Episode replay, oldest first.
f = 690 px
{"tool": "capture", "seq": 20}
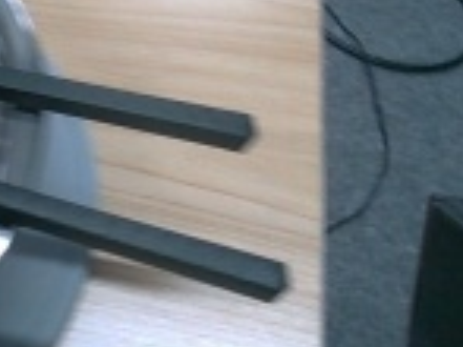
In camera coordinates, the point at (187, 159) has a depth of 19.6 cm.
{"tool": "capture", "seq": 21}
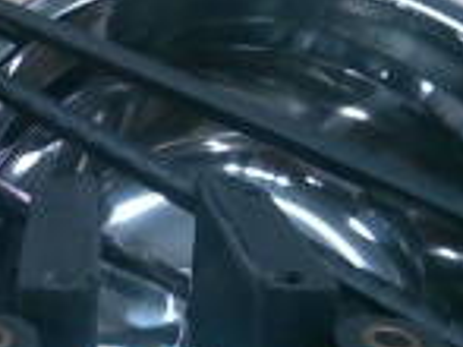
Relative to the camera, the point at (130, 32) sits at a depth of 13.5 cm.
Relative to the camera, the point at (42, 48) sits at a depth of 11.3 cm.
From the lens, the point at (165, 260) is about 15.0 cm away.
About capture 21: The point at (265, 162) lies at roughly 16.8 cm from the camera.
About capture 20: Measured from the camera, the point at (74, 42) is 20.8 cm away.
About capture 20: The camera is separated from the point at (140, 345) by 16.6 cm.
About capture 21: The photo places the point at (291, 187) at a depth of 16.9 cm.
